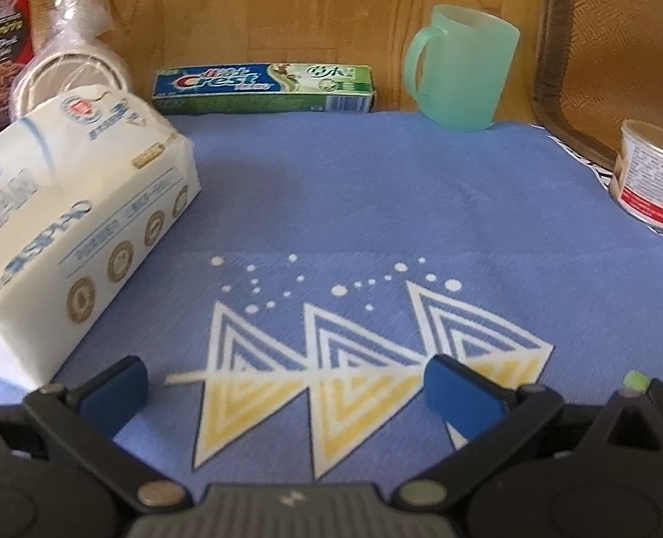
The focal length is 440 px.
Find the worktop. Give the pixel, then the depth in inches.
Answer:
(339, 205), 9.6in
At which pixel can you see the pale green plastic mug, and how far away, in inches?
Answer:
(465, 66), 13.2in
